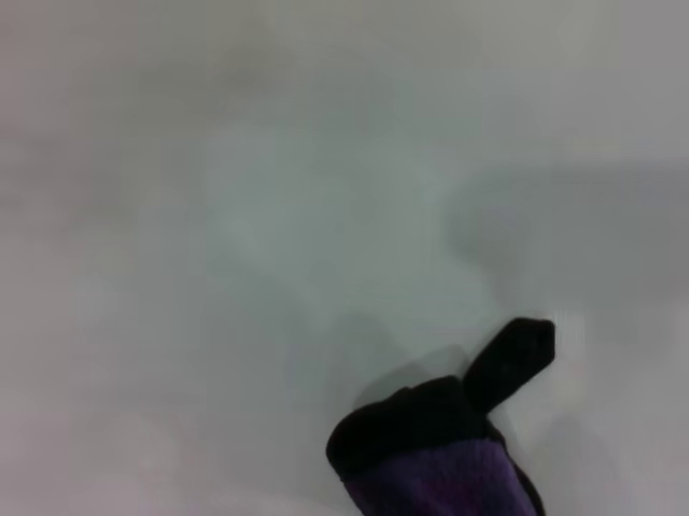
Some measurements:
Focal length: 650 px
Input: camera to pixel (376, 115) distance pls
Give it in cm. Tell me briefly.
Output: 25.3 centimeters.
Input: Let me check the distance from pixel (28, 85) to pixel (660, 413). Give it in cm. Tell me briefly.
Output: approx 26.5 centimeters
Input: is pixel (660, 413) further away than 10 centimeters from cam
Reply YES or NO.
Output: YES
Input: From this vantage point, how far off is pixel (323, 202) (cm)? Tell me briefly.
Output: 25.0 centimeters from the camera.
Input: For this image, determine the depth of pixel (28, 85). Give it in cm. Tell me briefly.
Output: Pixel (28, 85) sits about 25.0 centimeters away.
